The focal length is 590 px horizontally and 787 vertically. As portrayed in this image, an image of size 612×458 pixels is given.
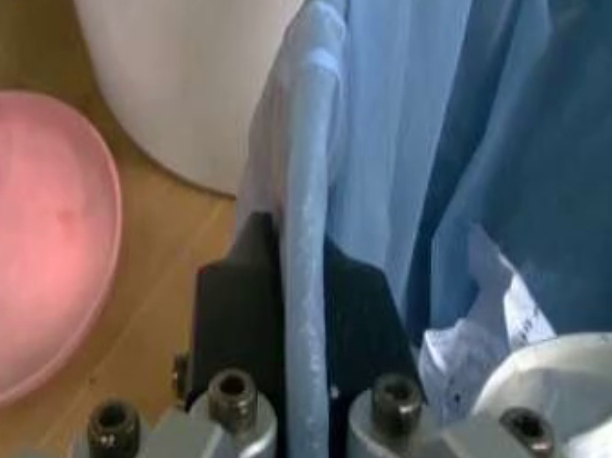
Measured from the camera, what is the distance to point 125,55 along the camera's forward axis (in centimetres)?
41.9

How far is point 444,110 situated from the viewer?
0.743ft

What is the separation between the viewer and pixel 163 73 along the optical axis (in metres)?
0.41

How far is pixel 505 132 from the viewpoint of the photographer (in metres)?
0.24

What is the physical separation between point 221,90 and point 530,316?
239mm

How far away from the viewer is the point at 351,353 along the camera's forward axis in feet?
0.33

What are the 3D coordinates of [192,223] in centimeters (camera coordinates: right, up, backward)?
(-9.3, 0.3, -47.3)

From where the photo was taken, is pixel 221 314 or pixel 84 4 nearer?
pixel 221 314

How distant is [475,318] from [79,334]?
0.28m

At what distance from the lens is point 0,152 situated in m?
0.46

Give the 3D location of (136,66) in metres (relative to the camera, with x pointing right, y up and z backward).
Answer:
(-0.124, 0.089, -0.420)

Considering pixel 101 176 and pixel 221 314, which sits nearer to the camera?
pixel 221 314

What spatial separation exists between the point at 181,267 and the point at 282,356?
368 mm

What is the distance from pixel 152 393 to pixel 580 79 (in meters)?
0.31

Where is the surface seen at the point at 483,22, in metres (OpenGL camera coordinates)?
(0.061, 0.054, -0.216)

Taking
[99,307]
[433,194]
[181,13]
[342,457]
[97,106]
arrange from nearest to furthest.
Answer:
[342,457] < [433,194] < [181,13] < [99,307] < [97,106]

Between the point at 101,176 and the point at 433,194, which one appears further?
the point at 101,176

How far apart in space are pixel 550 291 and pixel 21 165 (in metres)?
0.40

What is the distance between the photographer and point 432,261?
25.8cm

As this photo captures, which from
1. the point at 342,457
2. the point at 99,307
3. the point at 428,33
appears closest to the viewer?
the point at 342,457

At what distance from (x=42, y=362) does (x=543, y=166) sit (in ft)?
1.09

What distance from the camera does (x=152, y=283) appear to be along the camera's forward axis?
450 millimetres

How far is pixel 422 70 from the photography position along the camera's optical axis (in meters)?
0.21
